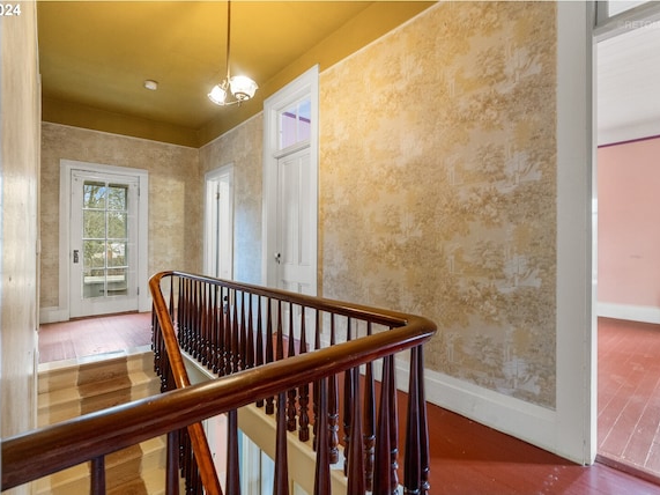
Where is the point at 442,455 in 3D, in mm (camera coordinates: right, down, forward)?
(590, 1089, 1767)

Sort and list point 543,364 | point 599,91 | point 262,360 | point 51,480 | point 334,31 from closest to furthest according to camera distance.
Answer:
point 543,364
point 262,360
point 51,480
point 334,31
point 599,91

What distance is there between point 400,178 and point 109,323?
15.0 feet

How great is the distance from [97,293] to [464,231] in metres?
5.42

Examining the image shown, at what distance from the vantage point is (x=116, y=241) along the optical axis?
5.40m

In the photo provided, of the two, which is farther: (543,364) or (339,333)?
(339,333)

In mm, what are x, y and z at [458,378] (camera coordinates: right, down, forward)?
(841, 858, 2199)

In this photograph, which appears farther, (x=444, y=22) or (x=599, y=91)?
(x=599, y=91)

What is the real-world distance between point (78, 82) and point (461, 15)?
4596mm

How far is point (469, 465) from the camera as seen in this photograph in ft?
5.51

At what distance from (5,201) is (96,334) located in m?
4.46

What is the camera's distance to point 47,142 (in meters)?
4.82

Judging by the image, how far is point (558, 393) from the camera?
1.75 meters

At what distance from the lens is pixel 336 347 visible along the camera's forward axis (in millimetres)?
980

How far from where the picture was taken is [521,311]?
192 cm

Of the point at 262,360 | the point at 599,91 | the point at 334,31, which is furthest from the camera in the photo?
the point at 599,91

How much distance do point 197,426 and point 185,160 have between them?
4.98 metres

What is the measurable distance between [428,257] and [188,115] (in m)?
4.65

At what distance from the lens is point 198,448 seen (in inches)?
75.9

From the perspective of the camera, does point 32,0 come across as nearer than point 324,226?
Yes

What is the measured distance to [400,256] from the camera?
259cm

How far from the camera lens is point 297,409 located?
2144 millimetres

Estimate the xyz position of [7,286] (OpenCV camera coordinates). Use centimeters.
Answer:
(-65, 8, 71)
